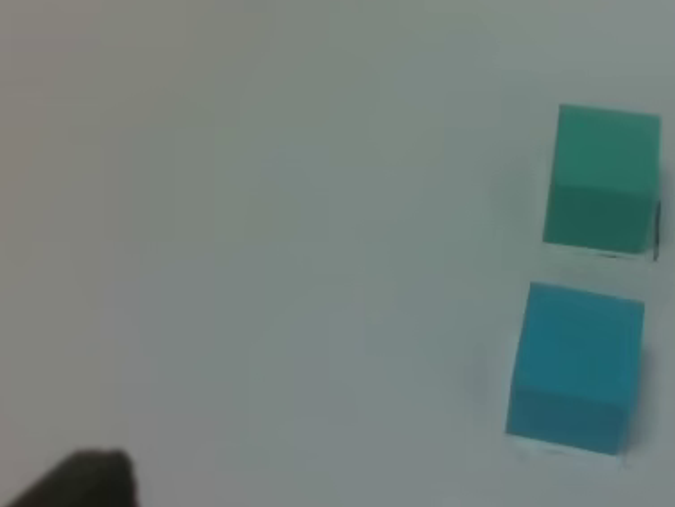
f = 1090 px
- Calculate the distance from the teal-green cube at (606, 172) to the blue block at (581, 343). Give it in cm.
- 7.7 cm
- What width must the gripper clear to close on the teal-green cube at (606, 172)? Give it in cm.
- 3.9 cm
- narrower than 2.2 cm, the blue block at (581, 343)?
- No
